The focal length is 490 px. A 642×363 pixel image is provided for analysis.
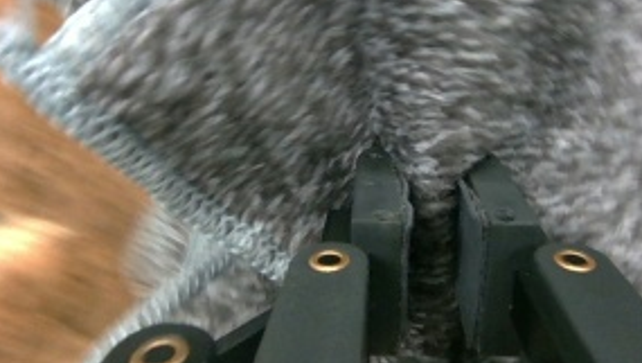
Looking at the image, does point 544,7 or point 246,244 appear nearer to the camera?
point 544,7

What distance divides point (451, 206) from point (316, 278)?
0.117 feet

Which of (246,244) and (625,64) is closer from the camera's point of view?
(625,64)

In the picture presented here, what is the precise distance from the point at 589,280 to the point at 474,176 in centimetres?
2.9

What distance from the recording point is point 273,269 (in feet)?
0.374

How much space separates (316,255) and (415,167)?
1.17 inches

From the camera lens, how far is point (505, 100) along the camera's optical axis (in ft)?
0.294

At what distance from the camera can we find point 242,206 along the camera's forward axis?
11.1cm

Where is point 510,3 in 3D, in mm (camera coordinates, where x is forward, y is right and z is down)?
(83, 34, -32)

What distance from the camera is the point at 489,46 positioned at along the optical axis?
8.6 cm

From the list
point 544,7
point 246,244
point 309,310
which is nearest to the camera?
point 309,310

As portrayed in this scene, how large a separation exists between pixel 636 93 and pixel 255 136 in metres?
0.077

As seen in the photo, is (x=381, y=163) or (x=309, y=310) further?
(x=381, y=163)

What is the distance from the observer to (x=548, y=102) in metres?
0.094

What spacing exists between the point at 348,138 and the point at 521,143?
0.038 m

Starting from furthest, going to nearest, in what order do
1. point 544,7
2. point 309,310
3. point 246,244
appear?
point 246,244 > point 544,7 > point 309,310

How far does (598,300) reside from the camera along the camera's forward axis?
0.060 metres

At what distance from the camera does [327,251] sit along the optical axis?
0.075 meters

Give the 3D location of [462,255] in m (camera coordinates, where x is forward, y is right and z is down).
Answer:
(0.088, 0.026, 0.013)

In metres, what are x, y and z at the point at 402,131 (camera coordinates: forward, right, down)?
(0.094, 0.016, -0.010)

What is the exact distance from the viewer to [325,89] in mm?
101

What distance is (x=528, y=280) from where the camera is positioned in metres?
0.071

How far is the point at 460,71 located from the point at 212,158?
0.053m
